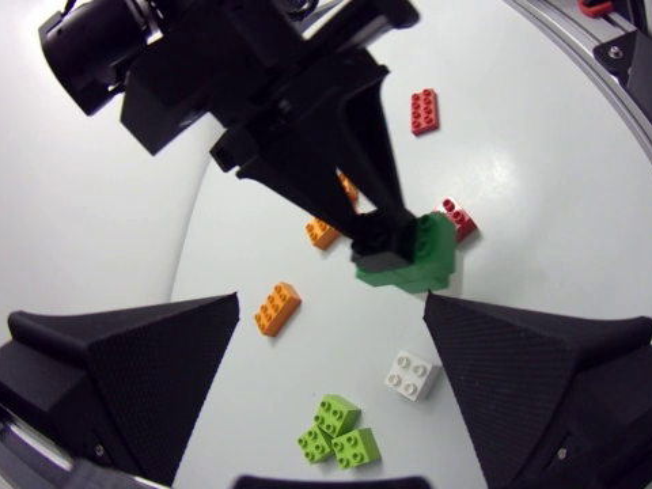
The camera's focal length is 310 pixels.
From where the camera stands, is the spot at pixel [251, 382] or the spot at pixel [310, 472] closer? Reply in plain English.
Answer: In this photo, of the spot at pixel [251, 382] and the spot at pixel [310, 472], the one closer to the camera is the spot at pixel [310, 472].
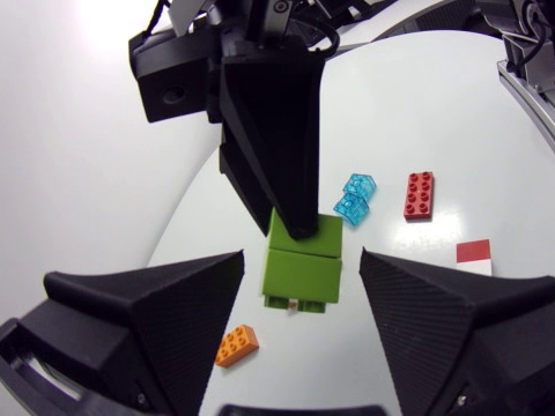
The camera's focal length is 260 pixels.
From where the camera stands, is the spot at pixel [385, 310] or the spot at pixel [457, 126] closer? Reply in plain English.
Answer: In this photo, of the spot at pixel [385, 310] and the spot at pixel [457, 126], the one closer to the camera is the spot at pixel [385, 310].
